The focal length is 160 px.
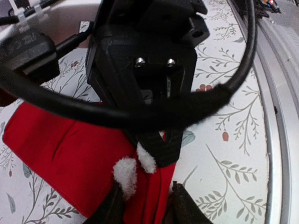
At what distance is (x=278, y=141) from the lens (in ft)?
0.329

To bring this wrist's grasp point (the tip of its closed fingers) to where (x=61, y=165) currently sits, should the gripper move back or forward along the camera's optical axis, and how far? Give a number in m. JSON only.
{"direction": "forward", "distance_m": 0.020}

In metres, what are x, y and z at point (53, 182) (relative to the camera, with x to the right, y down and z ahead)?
(-0.077, 0.059, 0.105)

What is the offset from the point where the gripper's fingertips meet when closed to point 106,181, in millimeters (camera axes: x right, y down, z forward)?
(-30, -1, 9)

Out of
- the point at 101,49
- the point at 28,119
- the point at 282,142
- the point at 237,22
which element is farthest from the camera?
the point at 237,22

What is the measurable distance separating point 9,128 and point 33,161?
7.1 cm

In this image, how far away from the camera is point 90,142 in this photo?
123 mm

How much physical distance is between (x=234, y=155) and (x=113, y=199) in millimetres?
89

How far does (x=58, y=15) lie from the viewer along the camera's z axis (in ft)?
0.241

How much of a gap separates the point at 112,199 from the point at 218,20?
297mm

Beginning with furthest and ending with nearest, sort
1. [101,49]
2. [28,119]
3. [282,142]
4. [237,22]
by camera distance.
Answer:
[237,22] > [28,119] > [282,142] > [101,49]

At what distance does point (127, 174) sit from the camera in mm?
95

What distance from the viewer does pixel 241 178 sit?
9.3 centimetres

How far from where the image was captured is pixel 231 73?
0.500 feet

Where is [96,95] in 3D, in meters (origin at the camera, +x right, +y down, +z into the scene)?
(-0.056, -0.016, 0.165)

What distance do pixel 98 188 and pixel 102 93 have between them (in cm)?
6.8

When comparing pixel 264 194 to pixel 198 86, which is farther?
pixel 198 86

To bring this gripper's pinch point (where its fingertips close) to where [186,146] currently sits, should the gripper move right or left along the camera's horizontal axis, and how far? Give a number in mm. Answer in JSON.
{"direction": "right", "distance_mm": 28}

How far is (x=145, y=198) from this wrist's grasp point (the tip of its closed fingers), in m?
0.005

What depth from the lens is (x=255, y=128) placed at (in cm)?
11.2

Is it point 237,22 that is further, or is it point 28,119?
point 237,22

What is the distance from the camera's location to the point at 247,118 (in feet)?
0.389

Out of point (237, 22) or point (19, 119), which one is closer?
point (19, 119)

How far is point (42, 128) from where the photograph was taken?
137 millimetres

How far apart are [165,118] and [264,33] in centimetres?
27.4

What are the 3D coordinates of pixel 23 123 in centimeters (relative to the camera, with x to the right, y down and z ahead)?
(-14.2, 1.6, 14.3)

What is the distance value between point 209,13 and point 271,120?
24.4 centimetres
